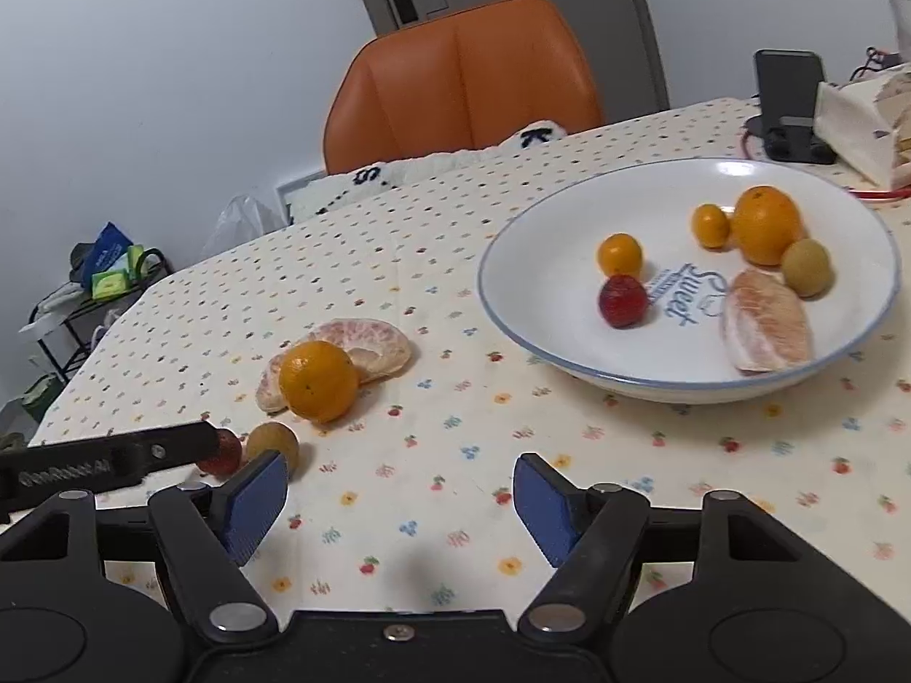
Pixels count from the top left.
In actual dimensions, is the red fruit at pixel 623,301 or the orange at pixel 316,380 shorter in length? The red fruit
Relative to the red fruit at pixel 623,301, how far left/right, up/down and forward/back is the white plate at pixel 542,279, using the camera's directions? 0.026 meters to the left, 0.014 meters up, 0.045 meters forward
The tan round fruit at pixel 805,266 is fixed in place; which horizontal direction should the red fruit at pixel 623,301 be shifted to reach it? Right
In the photo, is the red fruit at pixel 623,301 right or left of the orange at pixel 316,380? Right
Looking at the frame, which way is the orange at pixel 316,380 from the tan round fruit at pixel 805,266, up or down? Down
